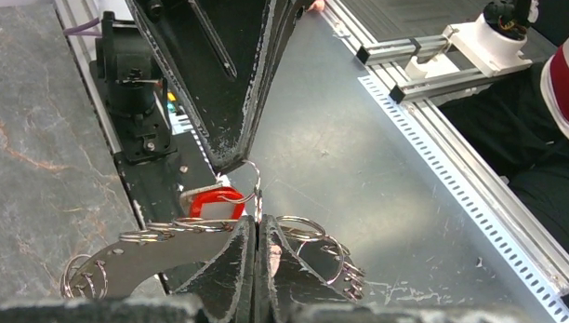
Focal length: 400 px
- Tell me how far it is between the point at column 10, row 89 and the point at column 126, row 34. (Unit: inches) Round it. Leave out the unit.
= 9
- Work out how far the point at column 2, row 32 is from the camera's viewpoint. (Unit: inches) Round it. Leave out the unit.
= 23
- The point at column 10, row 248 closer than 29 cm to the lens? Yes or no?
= No.
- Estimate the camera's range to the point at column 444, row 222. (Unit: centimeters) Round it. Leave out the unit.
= 62
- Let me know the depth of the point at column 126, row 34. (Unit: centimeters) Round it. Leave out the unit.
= 45
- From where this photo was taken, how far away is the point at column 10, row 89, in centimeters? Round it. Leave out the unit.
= 53
